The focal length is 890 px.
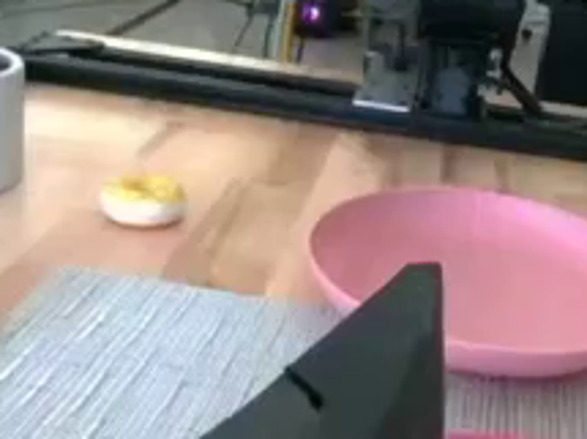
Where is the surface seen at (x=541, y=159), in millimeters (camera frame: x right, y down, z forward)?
(182, -44, 630)

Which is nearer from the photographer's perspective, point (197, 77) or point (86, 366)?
point (86, 366)

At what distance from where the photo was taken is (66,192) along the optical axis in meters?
0.539

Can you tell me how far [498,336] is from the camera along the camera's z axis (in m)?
0.414

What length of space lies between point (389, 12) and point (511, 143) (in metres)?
0.133

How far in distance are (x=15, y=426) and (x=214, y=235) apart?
0.567 feet

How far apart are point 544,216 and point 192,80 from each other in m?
0.311

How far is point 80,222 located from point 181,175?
7.8 cm

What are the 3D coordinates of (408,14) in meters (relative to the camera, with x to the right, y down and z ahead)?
(0.082, -0.147, 0.626)

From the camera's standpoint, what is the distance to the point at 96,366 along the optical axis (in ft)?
1.275

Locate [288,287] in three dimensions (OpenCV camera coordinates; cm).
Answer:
(-0.1, 3.4, 46.0)

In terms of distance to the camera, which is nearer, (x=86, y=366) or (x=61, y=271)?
(x=86, y=366)

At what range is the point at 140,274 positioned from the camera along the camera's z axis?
0.462m

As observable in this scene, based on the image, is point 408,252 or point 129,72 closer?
point 408,252

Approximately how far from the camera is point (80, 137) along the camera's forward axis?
0.605m

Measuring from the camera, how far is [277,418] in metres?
0.070

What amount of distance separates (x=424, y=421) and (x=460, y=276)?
0.383m

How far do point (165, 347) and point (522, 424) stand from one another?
15.5 centimetres

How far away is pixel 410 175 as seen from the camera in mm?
586

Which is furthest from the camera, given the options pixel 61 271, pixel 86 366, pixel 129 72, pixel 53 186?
pixel 129 72

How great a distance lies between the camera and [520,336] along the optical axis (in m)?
0.414

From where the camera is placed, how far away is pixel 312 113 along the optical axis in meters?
0.675

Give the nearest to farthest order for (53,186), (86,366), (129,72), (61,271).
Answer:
(86,366), (61,271), (53,186), (129,72)
